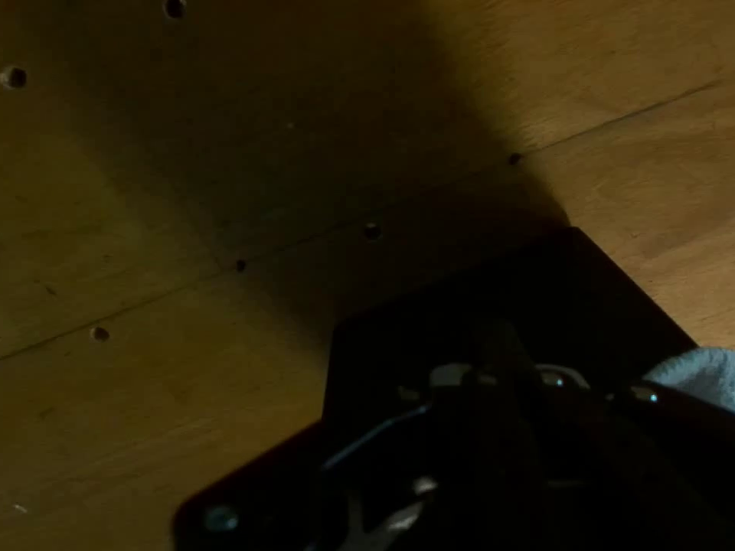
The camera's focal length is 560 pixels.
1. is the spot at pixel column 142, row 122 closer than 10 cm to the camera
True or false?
false
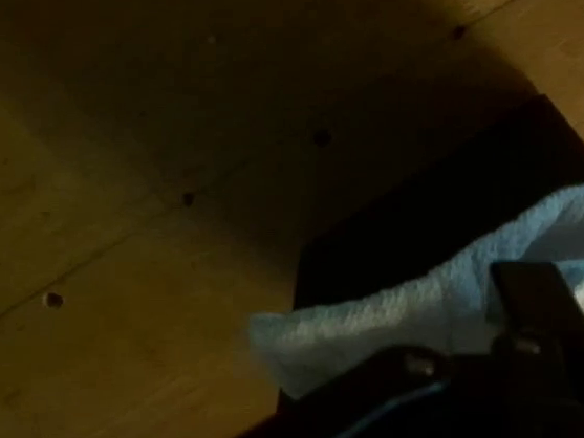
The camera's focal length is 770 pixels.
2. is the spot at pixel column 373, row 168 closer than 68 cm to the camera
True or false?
true
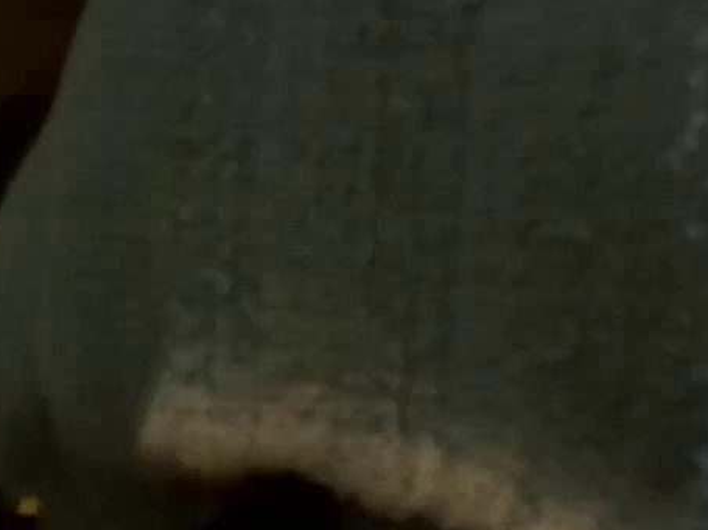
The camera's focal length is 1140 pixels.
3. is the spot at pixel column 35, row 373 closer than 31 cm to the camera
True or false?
true
